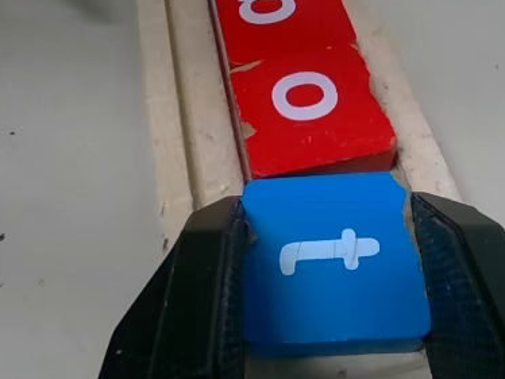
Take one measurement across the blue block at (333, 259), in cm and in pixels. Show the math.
Real size ≈ 3.2 cm
Edge pixels: (329, 176), (339, 354)
Size in pixels = √((339 - 329)² + (354 - 176)²) = 178 px
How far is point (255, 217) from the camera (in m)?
0.096
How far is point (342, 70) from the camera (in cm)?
11.4
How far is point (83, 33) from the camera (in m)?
0.145
